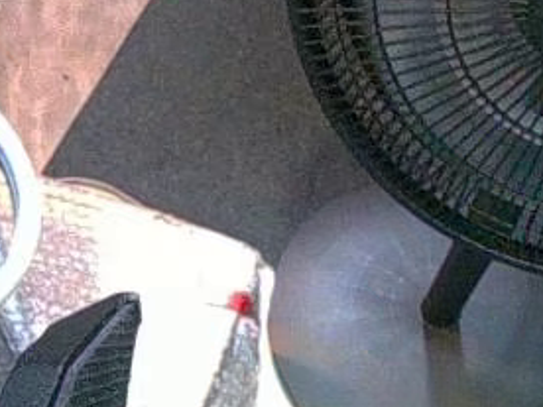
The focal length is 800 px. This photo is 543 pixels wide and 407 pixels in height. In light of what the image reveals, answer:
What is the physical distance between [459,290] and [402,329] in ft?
0.23

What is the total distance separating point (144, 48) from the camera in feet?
2.99

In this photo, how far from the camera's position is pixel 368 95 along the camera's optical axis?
0.43 m

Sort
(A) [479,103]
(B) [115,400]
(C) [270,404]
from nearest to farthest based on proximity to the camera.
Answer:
(B) [115,400] < (A) [479,103] < (C) [270,404]

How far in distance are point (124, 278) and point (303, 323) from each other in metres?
0.22

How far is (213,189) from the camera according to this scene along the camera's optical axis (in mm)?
843

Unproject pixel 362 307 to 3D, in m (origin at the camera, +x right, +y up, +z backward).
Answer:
(0.091, -0.103, -0.783)

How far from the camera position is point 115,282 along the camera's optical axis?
2.039ft

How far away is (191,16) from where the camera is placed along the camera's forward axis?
929 millimetres

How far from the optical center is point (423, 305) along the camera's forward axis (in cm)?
78.4

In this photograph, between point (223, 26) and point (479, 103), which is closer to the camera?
point (479, 103)

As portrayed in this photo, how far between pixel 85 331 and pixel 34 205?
306mm

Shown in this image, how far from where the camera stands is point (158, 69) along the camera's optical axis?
0.90 meters

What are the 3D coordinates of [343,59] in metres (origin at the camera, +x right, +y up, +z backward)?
(0.039, 0.077, -0.426)

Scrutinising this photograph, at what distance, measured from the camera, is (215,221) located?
0.83 metres

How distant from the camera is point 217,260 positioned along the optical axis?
2.166 feet

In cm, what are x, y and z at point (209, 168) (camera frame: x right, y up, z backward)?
(-6.4, 3.8, -85.2)

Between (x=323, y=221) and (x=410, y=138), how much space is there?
386 mm

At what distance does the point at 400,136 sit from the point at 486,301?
40.4 centimetres

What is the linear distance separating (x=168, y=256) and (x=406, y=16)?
31.6 centimetres

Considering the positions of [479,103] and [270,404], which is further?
[270,404]

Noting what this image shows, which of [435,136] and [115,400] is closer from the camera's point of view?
[115,400]

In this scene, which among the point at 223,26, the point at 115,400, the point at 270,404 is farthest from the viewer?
the point at 223,26
